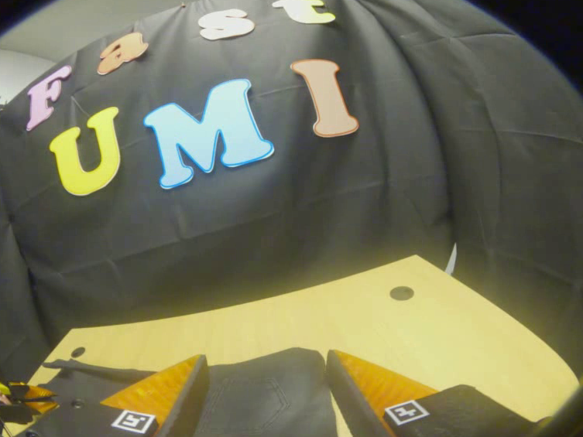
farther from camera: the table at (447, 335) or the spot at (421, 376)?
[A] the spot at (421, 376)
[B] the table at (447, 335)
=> [B] the table at (447, 335)
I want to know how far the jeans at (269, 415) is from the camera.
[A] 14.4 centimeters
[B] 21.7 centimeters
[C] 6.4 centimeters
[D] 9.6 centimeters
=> [B] 21.7 centimeters
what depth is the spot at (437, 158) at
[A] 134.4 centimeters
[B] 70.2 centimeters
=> [B] 70.2 centimeters
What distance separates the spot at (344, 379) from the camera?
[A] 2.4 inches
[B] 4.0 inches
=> [B] 4.0 inches
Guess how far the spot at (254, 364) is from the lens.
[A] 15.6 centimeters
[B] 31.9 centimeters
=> [B] 31.9 centimeters
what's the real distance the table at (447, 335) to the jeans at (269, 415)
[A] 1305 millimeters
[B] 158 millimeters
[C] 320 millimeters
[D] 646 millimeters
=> [C] 320 millimeters
